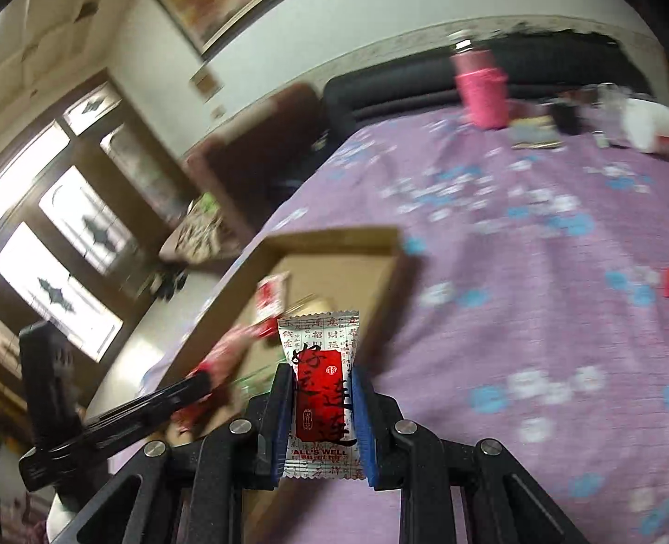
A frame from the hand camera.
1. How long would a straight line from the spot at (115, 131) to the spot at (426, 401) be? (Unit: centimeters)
354.0 centimeters
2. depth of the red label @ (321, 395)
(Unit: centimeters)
10.5 centimeters
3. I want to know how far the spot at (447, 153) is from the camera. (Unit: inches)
15.9 inches
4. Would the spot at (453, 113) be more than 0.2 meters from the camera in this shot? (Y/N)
Y
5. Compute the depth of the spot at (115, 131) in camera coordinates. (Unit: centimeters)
214.7 centimeters
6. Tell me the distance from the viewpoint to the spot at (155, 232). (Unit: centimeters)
264.6 centimeters
